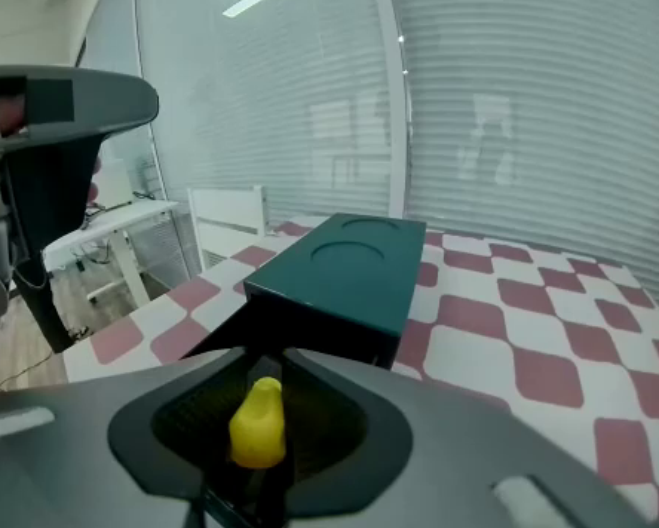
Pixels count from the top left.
Input: What's the camera's distance to the container @ (337, 269)? Report lengths in centimetres. Format: JSON
Output: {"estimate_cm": 21.7}
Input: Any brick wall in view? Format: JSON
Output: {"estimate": false}
